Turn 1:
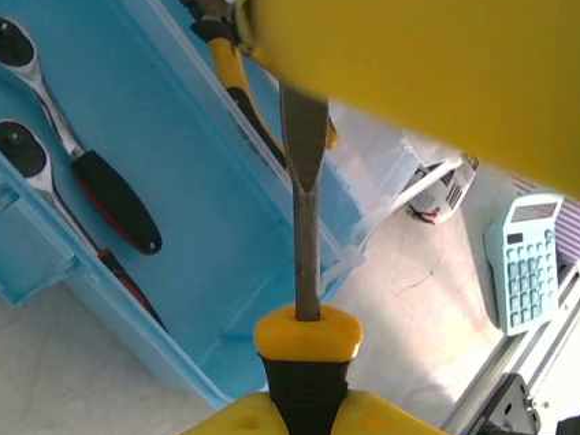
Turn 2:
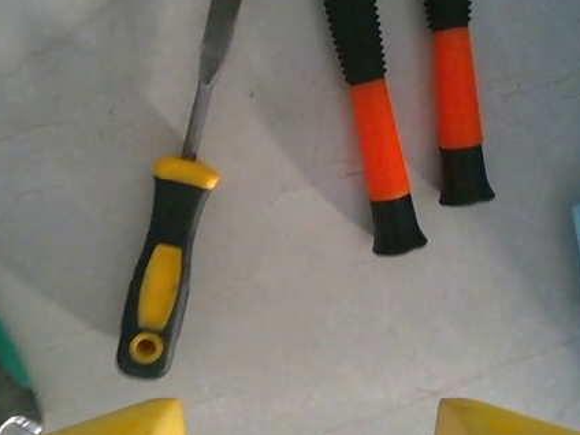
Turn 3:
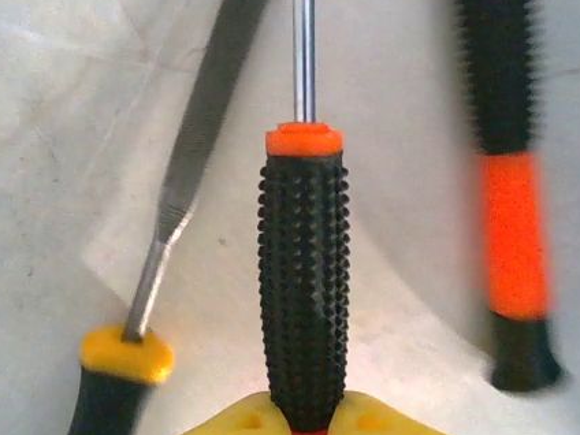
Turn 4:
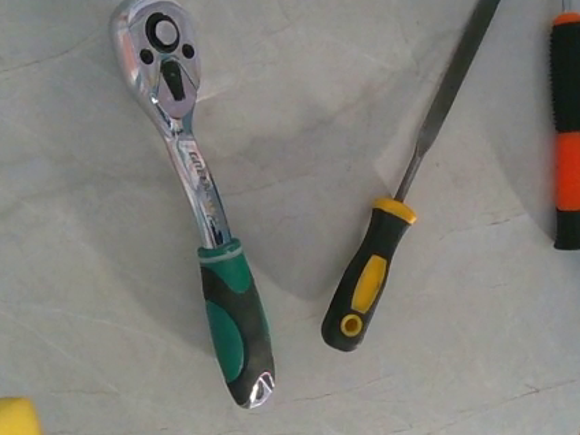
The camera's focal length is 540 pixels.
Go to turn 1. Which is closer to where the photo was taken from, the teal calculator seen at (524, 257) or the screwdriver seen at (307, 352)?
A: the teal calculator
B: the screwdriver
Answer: B: the screwdriver
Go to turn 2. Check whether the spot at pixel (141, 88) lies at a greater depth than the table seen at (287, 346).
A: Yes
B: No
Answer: B: No
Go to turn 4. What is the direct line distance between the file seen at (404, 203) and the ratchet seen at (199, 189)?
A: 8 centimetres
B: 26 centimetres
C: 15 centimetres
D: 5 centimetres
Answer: A: 8 centimetres
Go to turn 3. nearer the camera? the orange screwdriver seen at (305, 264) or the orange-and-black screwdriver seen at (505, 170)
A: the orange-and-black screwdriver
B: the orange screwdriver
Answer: B: the orange screwdriver
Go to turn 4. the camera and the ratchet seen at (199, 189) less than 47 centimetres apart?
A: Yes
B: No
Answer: A: Yes
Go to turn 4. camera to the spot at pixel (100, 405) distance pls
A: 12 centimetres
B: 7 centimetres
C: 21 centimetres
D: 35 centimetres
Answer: C: 21 centimetres
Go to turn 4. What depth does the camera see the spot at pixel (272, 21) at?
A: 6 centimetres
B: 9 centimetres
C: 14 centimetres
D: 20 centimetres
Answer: D: 20 centimetres
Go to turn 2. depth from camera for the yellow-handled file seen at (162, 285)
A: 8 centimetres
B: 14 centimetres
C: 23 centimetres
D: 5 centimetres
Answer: B: 14 centimetres
